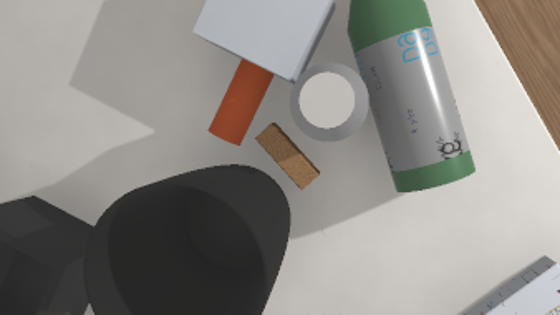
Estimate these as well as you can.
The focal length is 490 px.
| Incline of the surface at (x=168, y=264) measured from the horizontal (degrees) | 88 |
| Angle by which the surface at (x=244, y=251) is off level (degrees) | 0 |
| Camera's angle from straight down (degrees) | 9 |
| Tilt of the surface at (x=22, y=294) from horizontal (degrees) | 0 |
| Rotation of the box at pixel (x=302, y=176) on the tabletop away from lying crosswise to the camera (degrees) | 48 |
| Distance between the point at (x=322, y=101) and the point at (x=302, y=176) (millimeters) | 104 |
